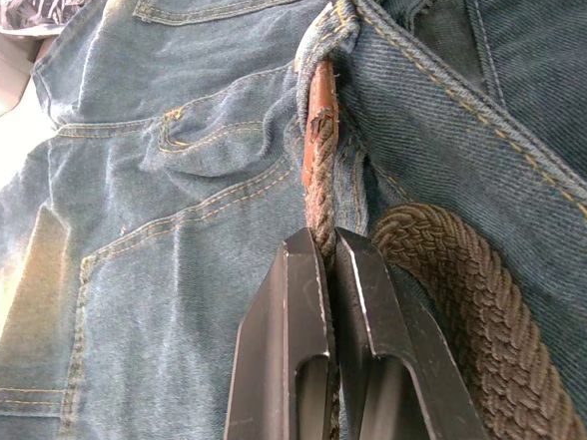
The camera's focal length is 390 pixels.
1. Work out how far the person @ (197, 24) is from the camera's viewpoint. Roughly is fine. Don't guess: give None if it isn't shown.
None
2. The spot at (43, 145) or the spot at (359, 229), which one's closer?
The spot at (359, 229).
